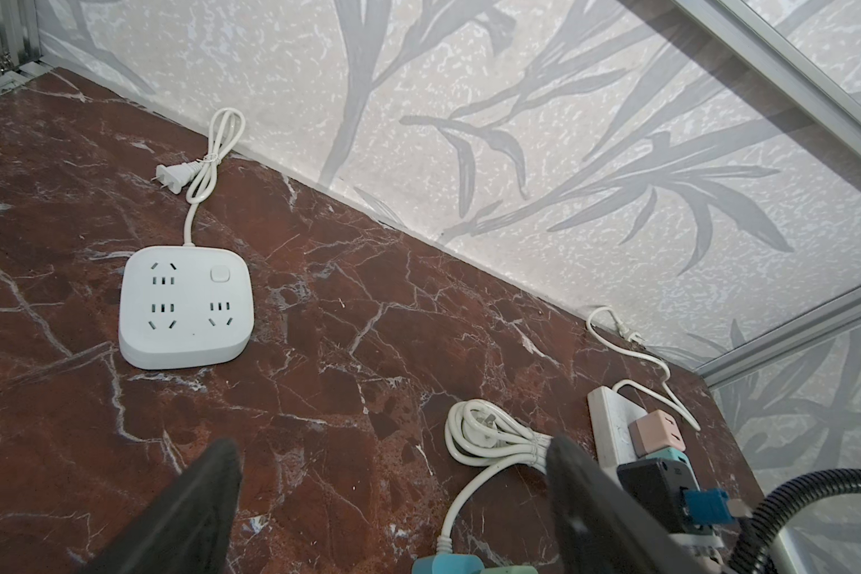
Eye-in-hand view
> Hand placement for shoving the plug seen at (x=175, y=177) away from the gripper: right or left side of it, from the camera's view?
Right
> The plug would end up on which side, right or left, if the picture were turned through 180°?
Right
> Would a person facing the camera need to reach to their left to get the square white socket block seen at (x=187, y=286)?
No
